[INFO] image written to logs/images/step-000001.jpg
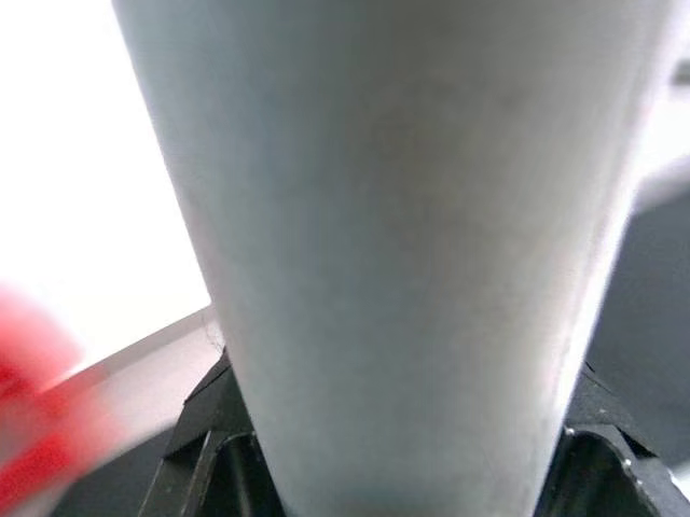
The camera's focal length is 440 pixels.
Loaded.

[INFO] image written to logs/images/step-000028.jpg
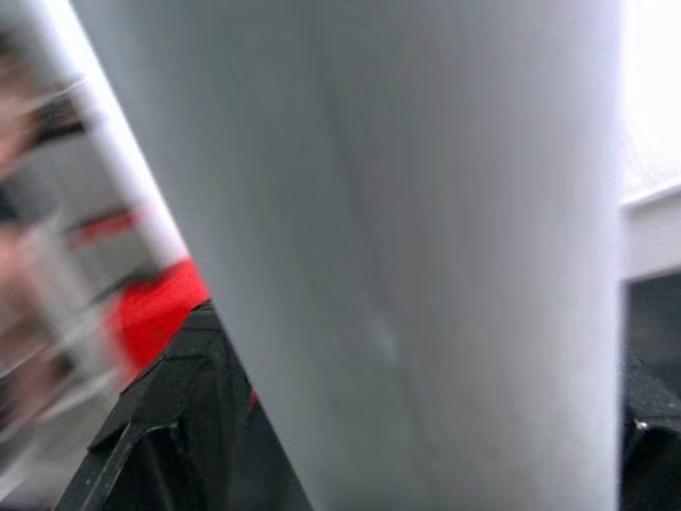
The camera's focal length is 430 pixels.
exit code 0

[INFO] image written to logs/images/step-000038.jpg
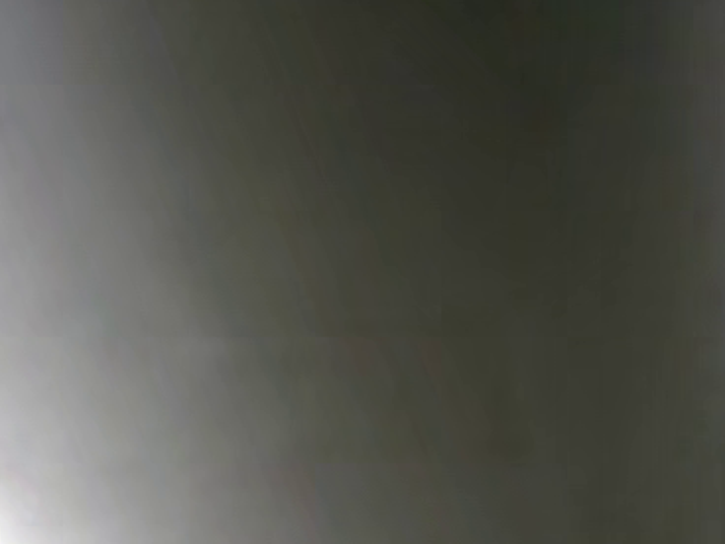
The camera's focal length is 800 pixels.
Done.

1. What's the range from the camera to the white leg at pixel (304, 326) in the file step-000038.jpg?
approx. 7.0 cm
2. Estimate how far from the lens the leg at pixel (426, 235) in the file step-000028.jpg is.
approx. 4.0 cm
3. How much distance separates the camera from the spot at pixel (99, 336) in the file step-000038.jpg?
approx. 7.2 cm
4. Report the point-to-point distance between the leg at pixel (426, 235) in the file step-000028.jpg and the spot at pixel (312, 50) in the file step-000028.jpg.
approx. 1.9 cm
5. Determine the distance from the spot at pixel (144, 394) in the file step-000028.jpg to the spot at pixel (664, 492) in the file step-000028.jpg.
approx. 7.7 cm
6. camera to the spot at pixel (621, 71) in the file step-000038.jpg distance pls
approx. 7.8 cm
